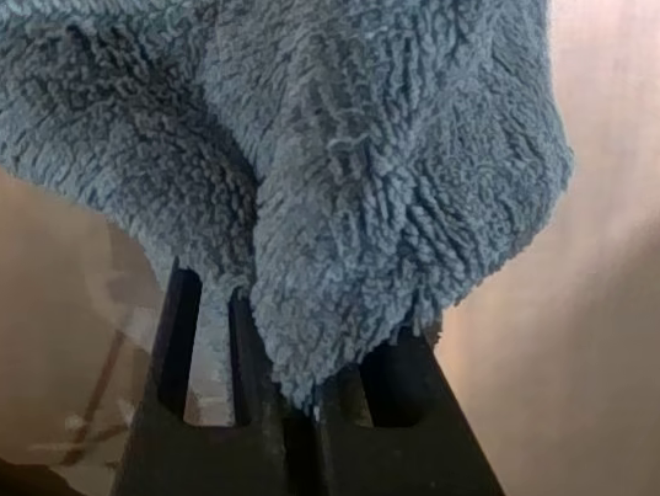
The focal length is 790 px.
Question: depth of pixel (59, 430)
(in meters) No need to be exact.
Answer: approx. 0.54 m

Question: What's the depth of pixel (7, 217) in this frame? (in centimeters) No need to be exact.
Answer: approx. 46 cm

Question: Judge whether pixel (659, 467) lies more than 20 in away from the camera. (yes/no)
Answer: yes

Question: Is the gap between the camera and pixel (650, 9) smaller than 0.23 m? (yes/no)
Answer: no

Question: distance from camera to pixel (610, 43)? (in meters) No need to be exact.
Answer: approx. 0.47 m

